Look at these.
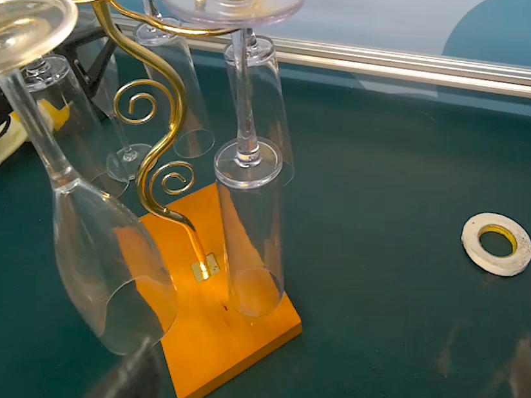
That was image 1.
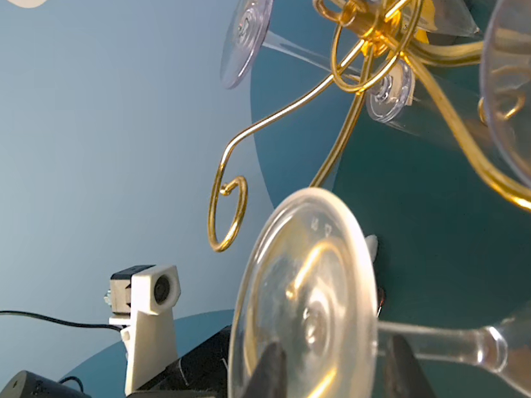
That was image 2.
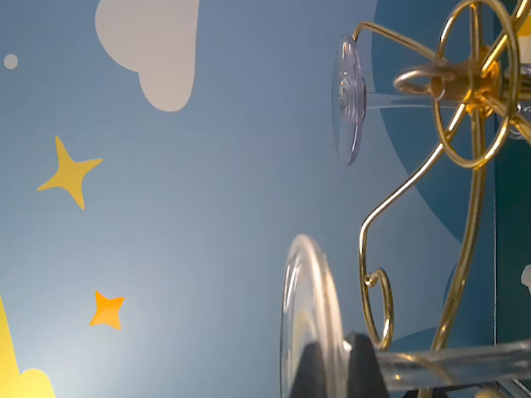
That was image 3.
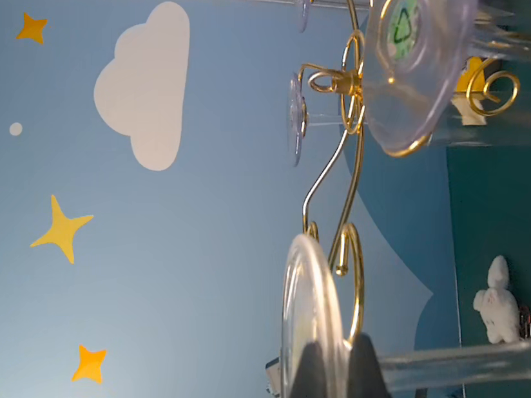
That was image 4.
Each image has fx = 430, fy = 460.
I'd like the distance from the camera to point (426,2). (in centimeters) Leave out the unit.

11.4

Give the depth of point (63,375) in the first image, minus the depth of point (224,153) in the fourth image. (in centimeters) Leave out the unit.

-37.1

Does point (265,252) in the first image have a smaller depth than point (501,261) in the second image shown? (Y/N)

Y.

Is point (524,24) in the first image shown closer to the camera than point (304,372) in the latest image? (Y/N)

N.

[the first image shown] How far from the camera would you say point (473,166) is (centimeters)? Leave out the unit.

54.5

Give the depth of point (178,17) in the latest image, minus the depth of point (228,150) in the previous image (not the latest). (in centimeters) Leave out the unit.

11.3

